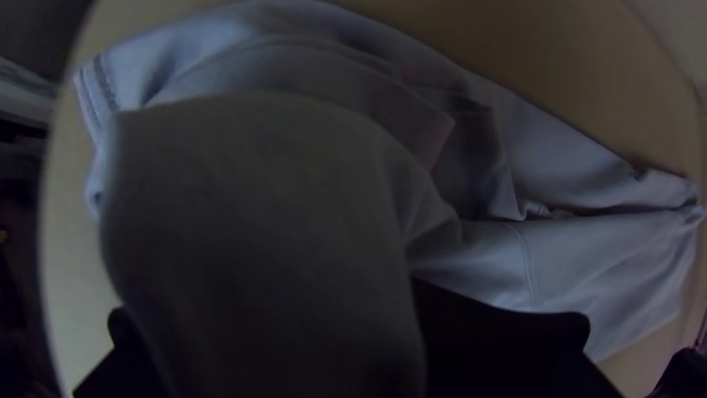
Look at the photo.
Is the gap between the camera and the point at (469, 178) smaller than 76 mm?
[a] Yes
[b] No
b
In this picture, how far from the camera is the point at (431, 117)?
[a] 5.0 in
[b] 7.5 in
a
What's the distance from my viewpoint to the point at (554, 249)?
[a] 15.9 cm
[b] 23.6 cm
a
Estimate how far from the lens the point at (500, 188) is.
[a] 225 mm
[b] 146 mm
b
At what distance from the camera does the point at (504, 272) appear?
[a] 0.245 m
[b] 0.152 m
b
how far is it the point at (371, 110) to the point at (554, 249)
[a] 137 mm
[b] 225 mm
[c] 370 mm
a
